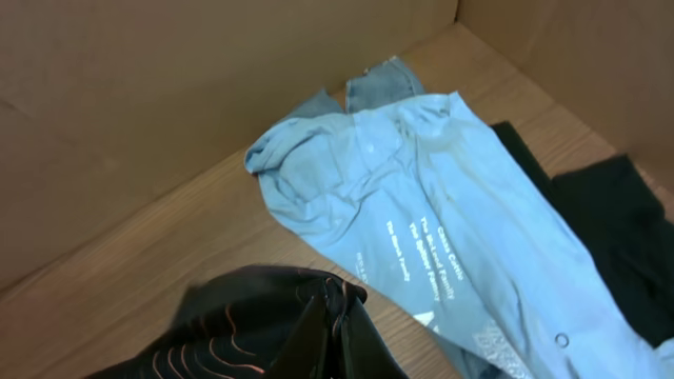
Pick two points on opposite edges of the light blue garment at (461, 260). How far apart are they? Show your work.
Actual size ≈ 26.6 cm
Edges: (408, 311), (536, 190)
Size in pixels = √((536 - 408)² + (311 - 190)²) = 176 px
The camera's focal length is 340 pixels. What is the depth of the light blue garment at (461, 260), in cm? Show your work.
Distance = focal length · actual size / size in pixels = 340 · 26.6 / 176 = 51.4 cm
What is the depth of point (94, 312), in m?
0.55
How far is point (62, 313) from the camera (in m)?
0.55
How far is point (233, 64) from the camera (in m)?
0.48
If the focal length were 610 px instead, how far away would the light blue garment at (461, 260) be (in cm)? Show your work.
Distance = focal length · actual size / size in pixels = 610 · 26.6 / 176 = 92.2 cm
